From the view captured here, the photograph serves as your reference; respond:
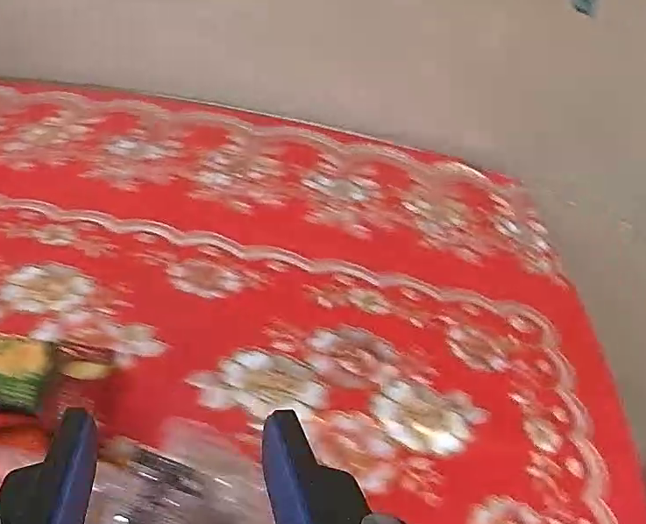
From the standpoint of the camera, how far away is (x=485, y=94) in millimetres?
650

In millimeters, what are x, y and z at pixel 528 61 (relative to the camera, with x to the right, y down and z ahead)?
(274, -250, 624)

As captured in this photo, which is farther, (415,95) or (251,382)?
(415,95)

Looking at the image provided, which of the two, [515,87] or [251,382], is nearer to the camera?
[251,382]

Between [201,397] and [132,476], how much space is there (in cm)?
10.8

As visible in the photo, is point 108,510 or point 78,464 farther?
point 108,510

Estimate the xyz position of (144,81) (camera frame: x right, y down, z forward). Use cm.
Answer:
(-22.5, -24.4, 65.9)

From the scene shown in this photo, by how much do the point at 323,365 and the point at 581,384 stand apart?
20.6cm

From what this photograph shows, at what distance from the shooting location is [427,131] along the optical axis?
0.68 meters

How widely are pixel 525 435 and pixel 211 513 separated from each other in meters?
0.21

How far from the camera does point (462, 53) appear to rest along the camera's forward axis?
62.7 cm

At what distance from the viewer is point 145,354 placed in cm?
29.4

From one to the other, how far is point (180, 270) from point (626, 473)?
0.34m

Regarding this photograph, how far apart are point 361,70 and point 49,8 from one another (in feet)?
1.38

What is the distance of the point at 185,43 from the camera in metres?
0.63

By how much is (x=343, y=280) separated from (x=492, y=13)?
0.42m

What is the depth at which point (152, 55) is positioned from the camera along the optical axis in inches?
25.25

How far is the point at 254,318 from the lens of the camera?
34.4 centimetres

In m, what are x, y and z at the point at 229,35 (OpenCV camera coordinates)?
(-0.104, -0.285, 0.629)

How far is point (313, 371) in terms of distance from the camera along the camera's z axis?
0.32 m

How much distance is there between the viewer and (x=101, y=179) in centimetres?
44.8

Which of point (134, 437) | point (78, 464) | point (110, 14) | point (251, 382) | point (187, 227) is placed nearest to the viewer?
point (78, 464)

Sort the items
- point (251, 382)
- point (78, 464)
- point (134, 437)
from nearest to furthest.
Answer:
point (78, 464), point (134, 437), point (251, 382)
